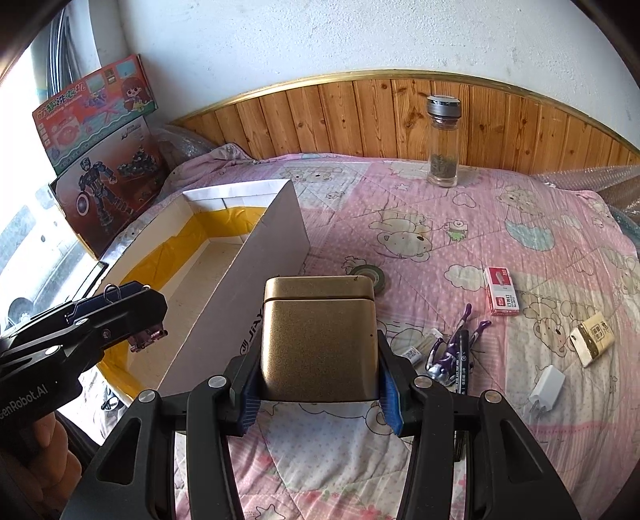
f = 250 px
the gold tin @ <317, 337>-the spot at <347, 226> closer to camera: The gold tin @ <317, 337>
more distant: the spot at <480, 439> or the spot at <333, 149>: The spot at <333, 149>
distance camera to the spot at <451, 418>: 56 mm
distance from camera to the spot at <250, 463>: 182 mm
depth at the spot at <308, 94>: 507 mm
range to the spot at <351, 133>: 558 mm
